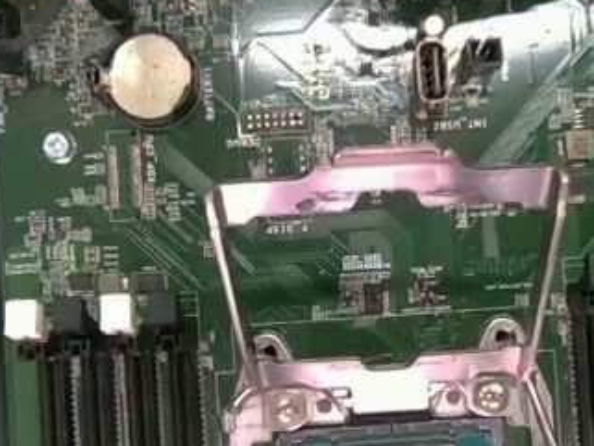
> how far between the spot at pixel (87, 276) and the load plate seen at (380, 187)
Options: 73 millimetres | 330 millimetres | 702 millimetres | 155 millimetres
73 millimetres
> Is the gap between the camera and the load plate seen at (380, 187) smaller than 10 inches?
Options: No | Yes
Yes
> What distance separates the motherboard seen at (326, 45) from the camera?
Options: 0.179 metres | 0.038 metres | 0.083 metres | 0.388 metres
0.179 metres
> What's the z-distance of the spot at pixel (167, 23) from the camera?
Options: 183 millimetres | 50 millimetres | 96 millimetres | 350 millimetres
183 millimetres
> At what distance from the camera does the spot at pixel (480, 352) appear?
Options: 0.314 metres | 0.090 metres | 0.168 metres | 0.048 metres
0.168 metres
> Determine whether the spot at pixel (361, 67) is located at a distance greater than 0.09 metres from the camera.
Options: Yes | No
Yes
